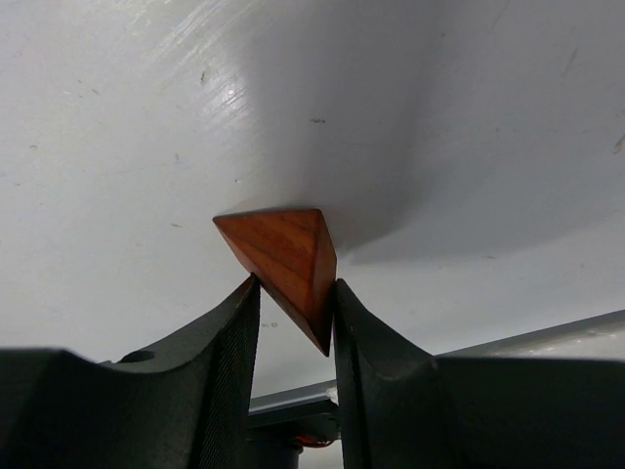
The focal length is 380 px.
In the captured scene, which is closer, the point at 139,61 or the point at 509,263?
the point at 139,61

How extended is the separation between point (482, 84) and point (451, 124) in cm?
1.3

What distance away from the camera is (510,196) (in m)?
0.128

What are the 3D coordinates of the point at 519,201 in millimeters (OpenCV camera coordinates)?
(71, -12, 129)

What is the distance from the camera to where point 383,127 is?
0.361ft

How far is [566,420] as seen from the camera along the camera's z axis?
3.3 centimetres

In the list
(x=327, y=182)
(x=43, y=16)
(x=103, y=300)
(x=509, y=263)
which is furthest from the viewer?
(x=103, y=300)

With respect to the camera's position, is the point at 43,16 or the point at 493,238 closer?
the point at 43,16

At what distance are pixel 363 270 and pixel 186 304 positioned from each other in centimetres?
9.3

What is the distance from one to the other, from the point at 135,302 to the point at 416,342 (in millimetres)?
154

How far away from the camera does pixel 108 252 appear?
0.163 meters

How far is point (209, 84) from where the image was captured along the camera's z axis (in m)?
0.102

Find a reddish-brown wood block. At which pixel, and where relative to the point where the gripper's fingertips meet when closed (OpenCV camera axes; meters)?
(281,252), offset (-0.005, -0.012, -0.010)

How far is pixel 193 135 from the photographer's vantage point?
0.115 meters

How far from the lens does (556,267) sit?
0.511 feet

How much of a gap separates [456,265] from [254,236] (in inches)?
3.29

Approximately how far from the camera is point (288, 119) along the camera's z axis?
0.110 meters

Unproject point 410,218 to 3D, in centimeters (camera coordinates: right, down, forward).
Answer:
(3.6, -0.7, 13.8)
